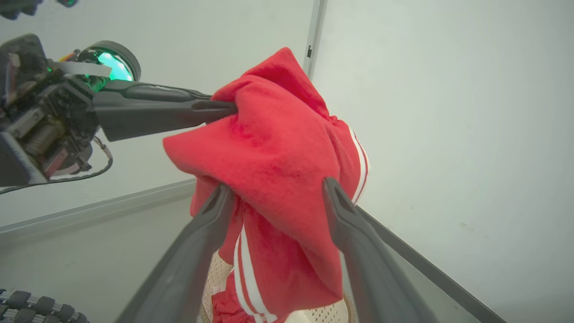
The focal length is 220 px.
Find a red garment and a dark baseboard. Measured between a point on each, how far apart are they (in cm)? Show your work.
Red garment: at (267, 150), depth ~ 11.9 cm
Dark baseboard: at (473, 305), depth ~ 53.3 cm
Offset in the image plane ~ 59.8 cm
Depth offset = 53.3 - 11.9 = 41.4 cm
Distance = sqrt(offset in the image plane**2 + depth offset**2) = sqrt(59.8**2 + 41.4**2) = 72.7 cm
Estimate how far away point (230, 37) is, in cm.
55.8
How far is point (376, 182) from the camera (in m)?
0.70
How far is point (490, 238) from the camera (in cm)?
47.9
